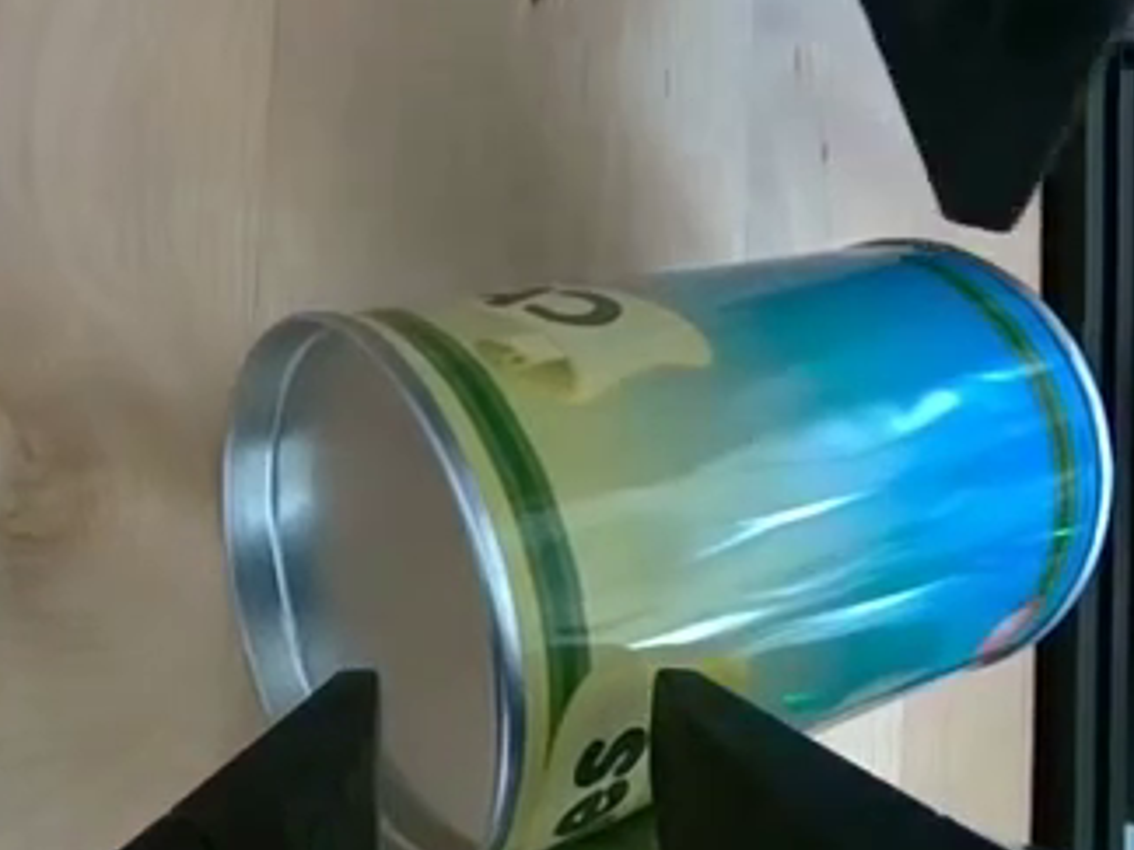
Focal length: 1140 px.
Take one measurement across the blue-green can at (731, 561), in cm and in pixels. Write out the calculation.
True span ≈ 11.5 cm
Edges: (238, 621), (1107, 517)
Span in pixels = √((1107 − 238)² + (621 − 517)²) = 875 px
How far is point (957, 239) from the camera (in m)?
0.243
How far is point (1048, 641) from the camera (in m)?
0.254
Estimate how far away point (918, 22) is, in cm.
16.0
